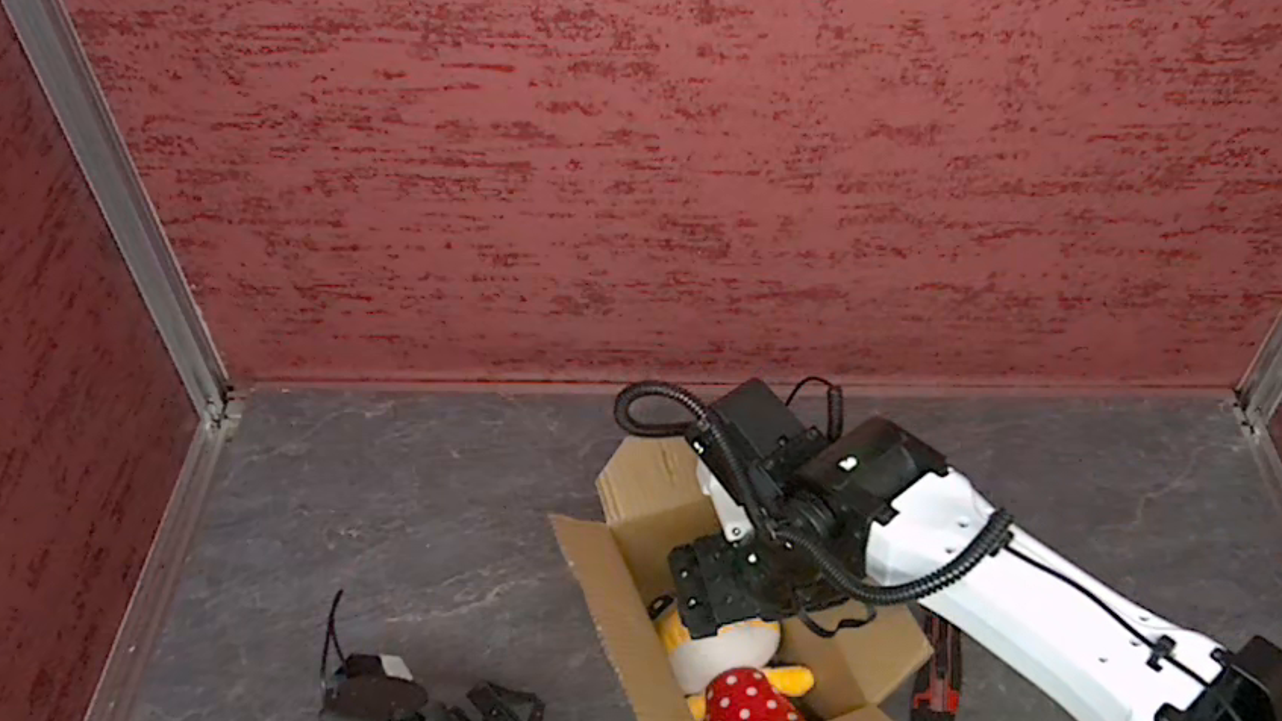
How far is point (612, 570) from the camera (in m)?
0.878
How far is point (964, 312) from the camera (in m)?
1.177
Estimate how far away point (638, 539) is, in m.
0.916
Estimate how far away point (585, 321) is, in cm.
118.3
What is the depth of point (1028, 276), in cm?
113.9
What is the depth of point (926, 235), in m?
1.098
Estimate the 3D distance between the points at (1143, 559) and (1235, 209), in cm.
35.7
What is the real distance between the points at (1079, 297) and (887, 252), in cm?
22.3
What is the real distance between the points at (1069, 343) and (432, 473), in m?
0.708
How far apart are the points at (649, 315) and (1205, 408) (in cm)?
63.1
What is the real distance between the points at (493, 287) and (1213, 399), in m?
0.811
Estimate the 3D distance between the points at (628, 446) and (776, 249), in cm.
31.7
